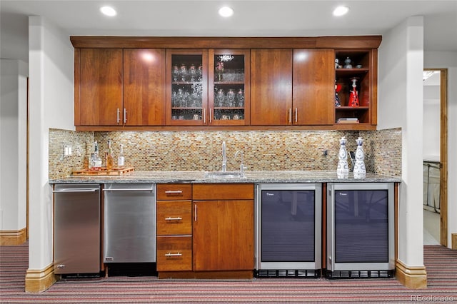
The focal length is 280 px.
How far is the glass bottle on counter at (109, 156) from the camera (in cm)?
332.2
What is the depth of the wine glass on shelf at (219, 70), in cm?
306.2
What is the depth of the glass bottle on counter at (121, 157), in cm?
331.6
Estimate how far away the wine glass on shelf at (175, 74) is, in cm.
305.3
